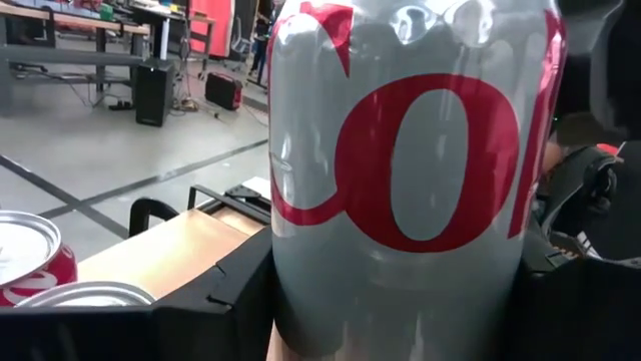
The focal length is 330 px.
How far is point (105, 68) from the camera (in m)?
3.42
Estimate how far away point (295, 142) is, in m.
0.07
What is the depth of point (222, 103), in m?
4.37
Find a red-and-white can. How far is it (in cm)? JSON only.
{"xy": [415, 81], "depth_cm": 5.5}
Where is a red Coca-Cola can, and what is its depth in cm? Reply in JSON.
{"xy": [38, 267], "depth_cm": 12.6}
